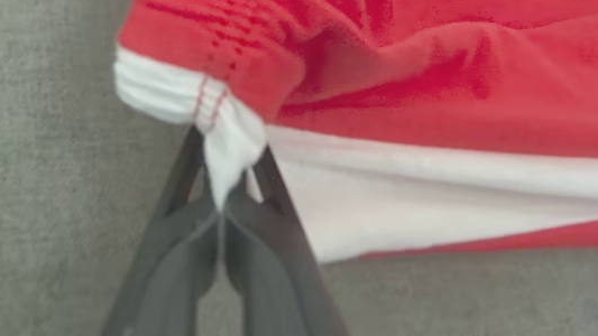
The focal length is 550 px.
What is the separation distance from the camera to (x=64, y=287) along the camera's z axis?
0.103 meters

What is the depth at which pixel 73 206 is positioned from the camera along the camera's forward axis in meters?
0.108

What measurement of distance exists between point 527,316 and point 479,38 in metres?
0.075

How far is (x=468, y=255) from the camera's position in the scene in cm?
15.4

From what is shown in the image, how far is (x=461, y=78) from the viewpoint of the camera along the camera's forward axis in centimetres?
16.1

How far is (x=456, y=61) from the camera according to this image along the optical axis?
159mm

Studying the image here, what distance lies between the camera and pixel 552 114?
0.554 ft

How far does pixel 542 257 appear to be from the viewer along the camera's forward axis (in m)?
0.166

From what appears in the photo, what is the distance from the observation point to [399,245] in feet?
0.465

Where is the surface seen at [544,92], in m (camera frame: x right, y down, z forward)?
(0.072, -0.023, 0.173)

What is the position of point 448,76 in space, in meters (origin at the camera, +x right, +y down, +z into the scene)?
(0.041, -0.026, 0.158)

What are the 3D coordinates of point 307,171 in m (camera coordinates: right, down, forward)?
(0.002, 0.001, 0.134)

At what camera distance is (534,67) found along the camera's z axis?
0.568 feet
